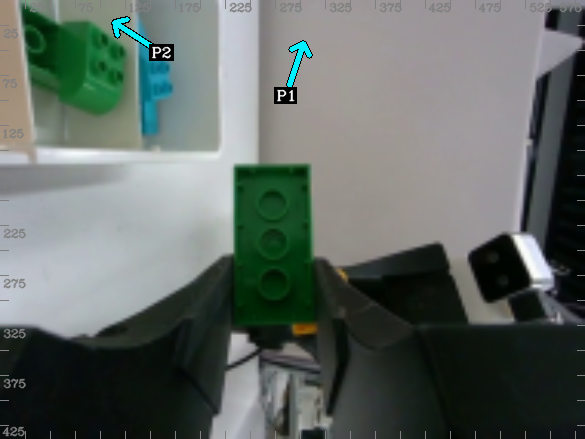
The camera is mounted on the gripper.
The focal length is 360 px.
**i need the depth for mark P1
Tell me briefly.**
741mm, roughly.

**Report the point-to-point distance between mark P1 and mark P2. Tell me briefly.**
approx 576mm

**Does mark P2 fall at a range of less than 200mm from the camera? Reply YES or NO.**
NO.

